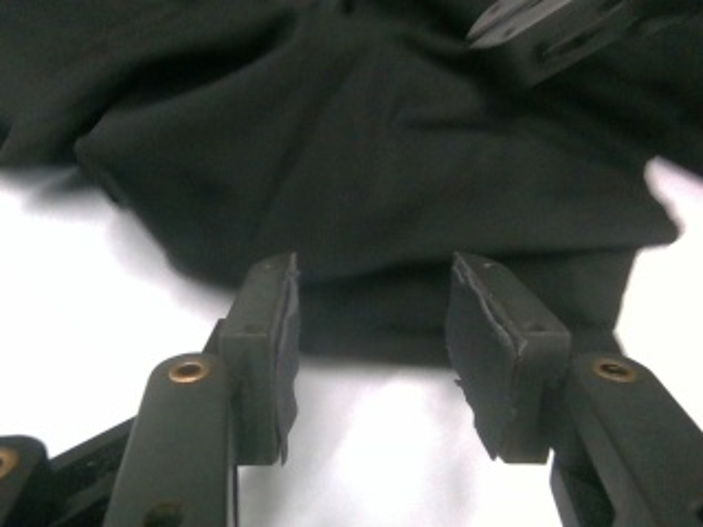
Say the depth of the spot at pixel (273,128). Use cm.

14.7 centimetres.

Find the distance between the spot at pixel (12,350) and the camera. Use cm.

10.7 centimetres.

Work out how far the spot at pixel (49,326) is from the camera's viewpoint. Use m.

0.112 metres.

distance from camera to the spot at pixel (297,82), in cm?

16.1 centimetres.

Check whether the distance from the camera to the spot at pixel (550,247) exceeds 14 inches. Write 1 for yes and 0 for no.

0

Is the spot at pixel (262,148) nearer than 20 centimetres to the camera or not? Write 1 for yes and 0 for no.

1

